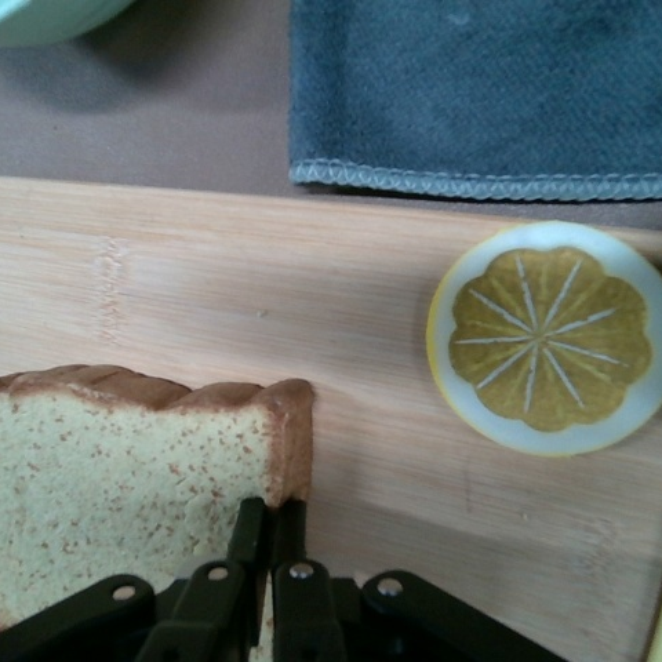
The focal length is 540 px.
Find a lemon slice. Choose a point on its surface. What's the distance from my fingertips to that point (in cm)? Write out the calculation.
Where the fingertips would meet: pixel (274, 527), depth ≈ 16.4 cm
Lemon slice: pixel (556, 334), depth ≈ 13.0 cm
Ahead = object depth - fingertip depth = 13.0 - 16.4 = -3.4 cm
Right of the fingertips ≈ 7.1 cm
Down from the fingertips ≈ -5.9 cm
Straight-line distance = sqrt(ahead^2 + right^2 + down^2) = sqrt((-3.4)^2 + 7.1^2 + (-5.9)^2) = 9.8 cm
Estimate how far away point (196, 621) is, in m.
0.095
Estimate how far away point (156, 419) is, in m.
0.163
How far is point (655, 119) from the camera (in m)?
0.127
